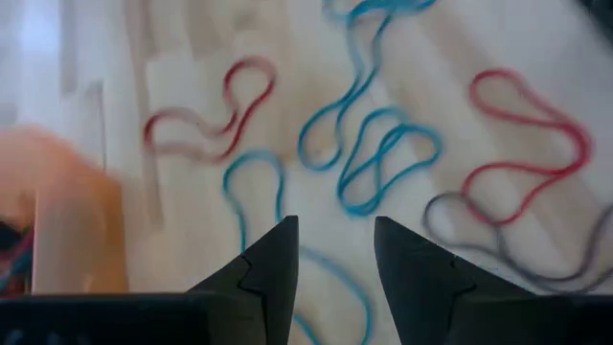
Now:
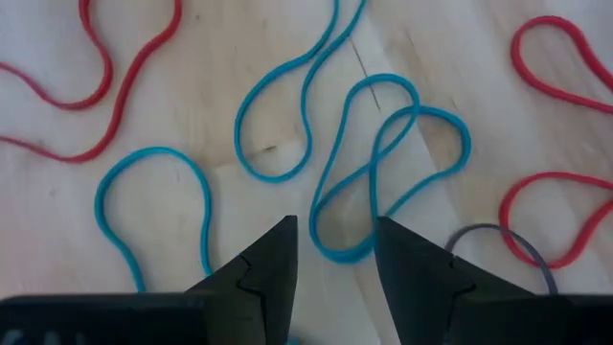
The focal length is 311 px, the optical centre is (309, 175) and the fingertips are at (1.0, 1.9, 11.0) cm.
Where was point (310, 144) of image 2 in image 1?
[341, 148]
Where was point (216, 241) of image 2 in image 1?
[284, 203]
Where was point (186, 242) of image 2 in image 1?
[268, 204]
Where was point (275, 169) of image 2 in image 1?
[318, 163]
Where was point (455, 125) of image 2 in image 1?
[431, 134]
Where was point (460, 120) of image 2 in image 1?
[434, 132]
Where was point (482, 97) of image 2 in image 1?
[450, 118]
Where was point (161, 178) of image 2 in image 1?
[257, 168]
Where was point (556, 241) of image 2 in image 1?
[504, 207]
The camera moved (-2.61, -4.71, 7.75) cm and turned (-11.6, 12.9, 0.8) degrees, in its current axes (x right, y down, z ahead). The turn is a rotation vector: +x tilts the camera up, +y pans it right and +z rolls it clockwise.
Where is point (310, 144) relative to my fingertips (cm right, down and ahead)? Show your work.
Match in image 1: (341, 148)
Lens distortion: small
Corrected for the turn = (341, 148) rotated by (11.6, -12.9, -0.8) degrees = (269, 82)
Disparity in y = 82 − 144 = -62 px
Pixels from centre = 82 − 175 = -93 px
Depth = (focal length × move down − pixels from centre × move ahead) ÷ disparity = (311 × (-4.71) − (-93) × 7.75) ÷ (-62) = (-1464.81 − (-720.75)) ÷ (-62) = -744.06 ÷ (-62) = 12.0 cm
Right of the camera = (x − centre x) × depth ÷ focal length = (310 − 309) × 12.0 ÷ 311 = 0.0 cm
Down from the camera = (y − centre y) × depth ÷ focal length = (144 − 175) × 12.0 ÷ 311 = -1.2 cm
Offset = (right, down, depth) − fingertips = (0.0, -1.2, 12.0) − (1.0, 1.9, 11.0) = (-1.0, -3.1, 1.0) cm
Between the fingers? no
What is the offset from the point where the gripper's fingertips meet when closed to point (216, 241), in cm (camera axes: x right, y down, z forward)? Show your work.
Match in image 1: (284, 203)
Lens distortion: small
Corrected for the turn = (284, 203) rotated by (11.6, -12.9, -0.8) degrees = (211, 140)
Disparity in y = 140 − 241 = -101 px
Pixels from centre = 140 − 175 = -35 px
Depth = (focal length × move down − pixels from centre × move ahead) ÷ disparity = (311 × (-4.71) − (-35) × 7.75) ÷ (-101) = (-1464.81 − (-271.25)) ÷ (-101) = -1193.56 ÷ (-101) = 11.8 cm
Right of the camera = (x − centre x) × depth ÷ focal length = (216 − 309) × 11.8 ÷ 311 = -3.5 cm
Down from the camera = (y − centre y) × depth ÷ focal length = (241 − 175) × 11.8 ÷ 311 = 2.5 cm
Offset = (right, down, depth) − fingertips = (-3.5, 2.5, 11.8) − (1.0, 1.9, 11.0) = (-4.5, 0.6, 0.8) cm
Between the fingers? maybe
